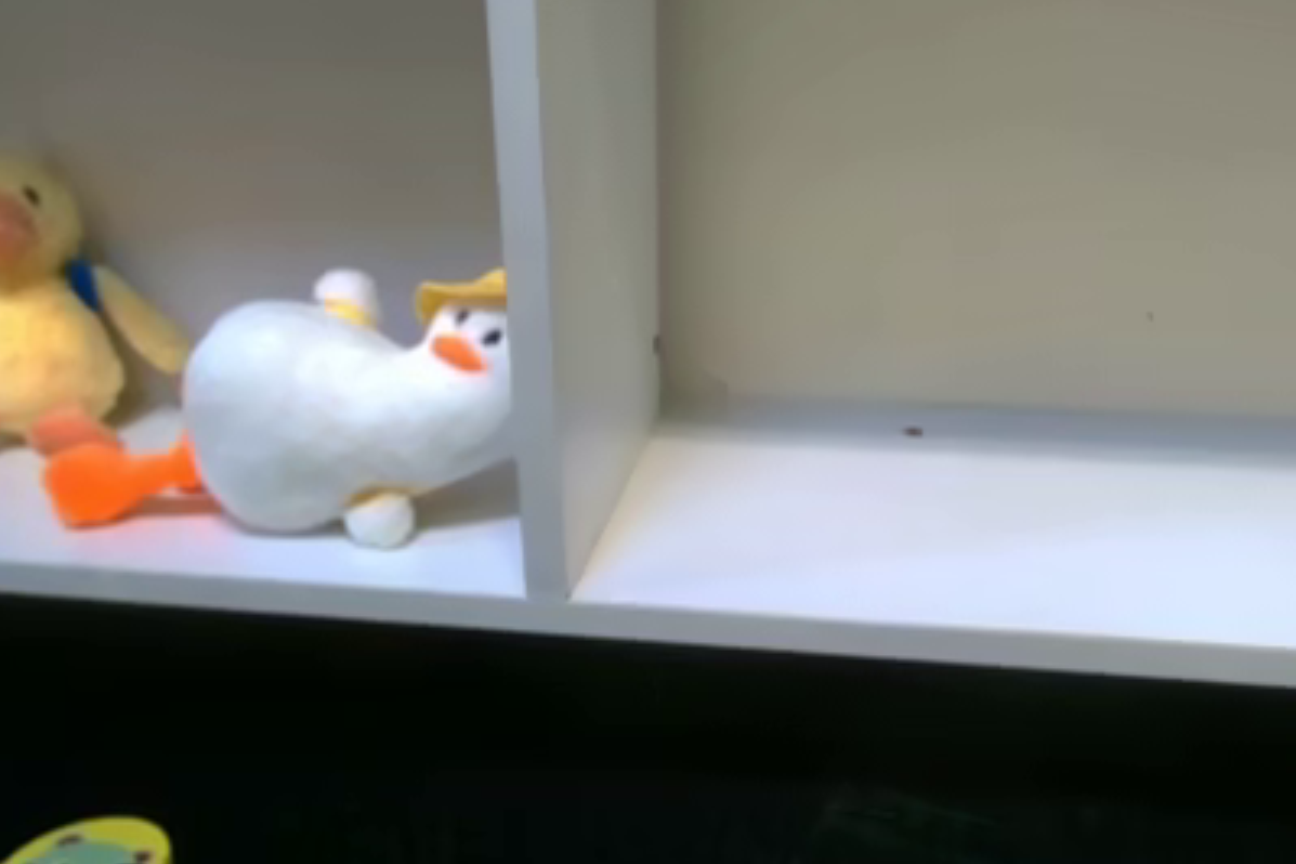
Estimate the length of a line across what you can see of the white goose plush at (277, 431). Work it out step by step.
Physical span ≈ 7.4 cm
Edge pixels: (275, 304), (279, 532)
Span in the image = √((279 − 275)² + (532 − 304)²) = 228 px
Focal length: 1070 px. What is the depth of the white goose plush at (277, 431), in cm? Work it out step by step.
Depth = focal length × physical span ÷ span in the image = 1070 × 7.4 ÷ 228 = 34.7 cm
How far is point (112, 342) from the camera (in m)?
0.453
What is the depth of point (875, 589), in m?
0.331
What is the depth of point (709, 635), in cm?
32.2
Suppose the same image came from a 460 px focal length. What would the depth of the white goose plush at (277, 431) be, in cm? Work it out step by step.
Depth = focal length × physical span ÷ span in the image = 460 × 7.4 ÷ 228 = 14.9 cm
